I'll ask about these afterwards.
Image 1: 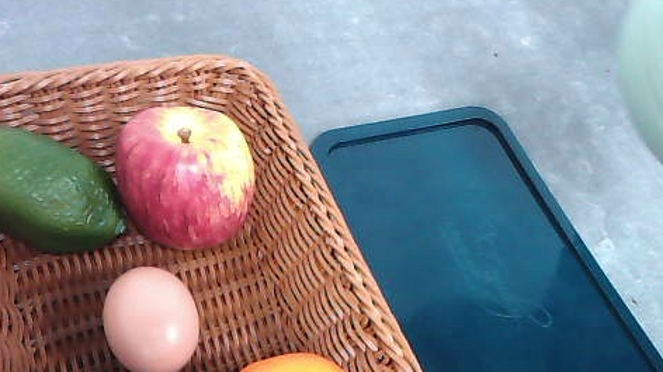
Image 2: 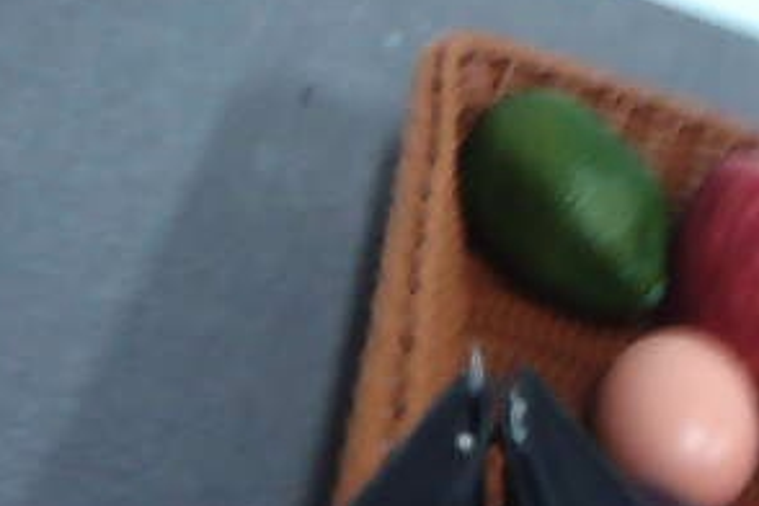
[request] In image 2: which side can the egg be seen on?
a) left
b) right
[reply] b) right
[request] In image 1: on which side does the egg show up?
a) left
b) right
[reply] a) left
